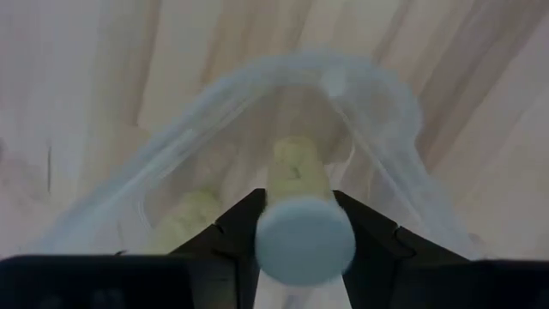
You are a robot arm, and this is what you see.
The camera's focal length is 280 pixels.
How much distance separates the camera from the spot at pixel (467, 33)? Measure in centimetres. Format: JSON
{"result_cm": 11.1}
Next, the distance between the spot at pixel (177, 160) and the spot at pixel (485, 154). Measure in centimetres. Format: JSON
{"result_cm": 14.7}
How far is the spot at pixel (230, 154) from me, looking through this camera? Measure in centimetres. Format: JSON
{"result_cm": 13.3}
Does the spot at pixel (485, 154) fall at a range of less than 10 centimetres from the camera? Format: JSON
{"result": false}
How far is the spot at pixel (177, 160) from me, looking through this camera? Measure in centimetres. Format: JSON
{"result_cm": 13.4}
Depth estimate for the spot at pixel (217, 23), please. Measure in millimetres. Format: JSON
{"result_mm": 112}
